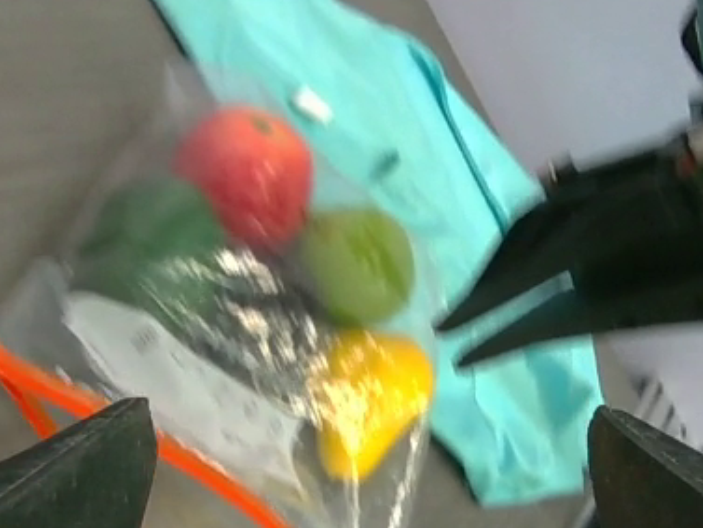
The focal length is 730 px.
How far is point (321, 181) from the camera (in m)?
0.420
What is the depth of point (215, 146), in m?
0.373
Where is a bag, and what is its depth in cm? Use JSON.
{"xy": [228, 284], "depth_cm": 35.4}
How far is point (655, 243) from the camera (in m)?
0.292
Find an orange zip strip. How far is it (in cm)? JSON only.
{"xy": [27, 381], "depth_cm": 24.0}
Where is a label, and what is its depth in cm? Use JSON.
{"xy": [217, 415], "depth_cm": 32.2}
